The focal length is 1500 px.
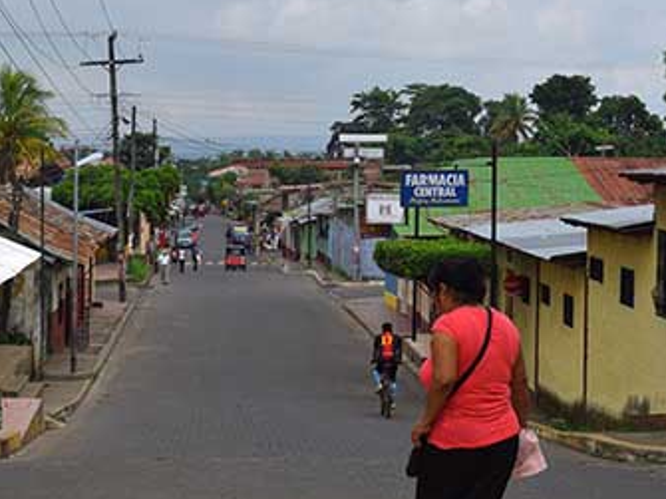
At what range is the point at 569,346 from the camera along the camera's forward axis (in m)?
24.1

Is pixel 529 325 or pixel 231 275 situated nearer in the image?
pixel 529 325

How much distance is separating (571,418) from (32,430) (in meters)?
8.45

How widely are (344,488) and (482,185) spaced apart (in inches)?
1518

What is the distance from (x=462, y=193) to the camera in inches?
1552

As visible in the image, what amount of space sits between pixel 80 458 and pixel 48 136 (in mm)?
28003

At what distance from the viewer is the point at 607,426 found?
21.3m

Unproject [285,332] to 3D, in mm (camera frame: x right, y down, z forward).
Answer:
(-1342, 2356, 42368)

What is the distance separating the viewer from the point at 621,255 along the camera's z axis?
21.0 metres

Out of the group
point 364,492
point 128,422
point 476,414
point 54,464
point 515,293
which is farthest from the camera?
point 515,293

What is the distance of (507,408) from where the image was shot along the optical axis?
609 cm

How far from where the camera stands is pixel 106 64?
6028 cm

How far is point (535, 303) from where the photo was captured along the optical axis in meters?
26.8

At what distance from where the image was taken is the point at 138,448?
1934 centimetres

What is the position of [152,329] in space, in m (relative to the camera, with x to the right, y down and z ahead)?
(-5.28, 2.32, 44.06)

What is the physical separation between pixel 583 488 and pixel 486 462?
760cm

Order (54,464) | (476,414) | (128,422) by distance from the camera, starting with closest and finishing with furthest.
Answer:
(476,414) → (54,464) → (128,422)

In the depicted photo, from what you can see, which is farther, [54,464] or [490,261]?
[490,261]

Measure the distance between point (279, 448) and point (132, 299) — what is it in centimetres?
3740

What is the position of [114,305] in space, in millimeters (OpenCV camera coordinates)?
(-7561, 1927, 52265)

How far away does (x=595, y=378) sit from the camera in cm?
2230

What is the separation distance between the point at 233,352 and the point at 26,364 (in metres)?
8.06

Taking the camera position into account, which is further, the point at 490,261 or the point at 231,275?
the point at 231,275
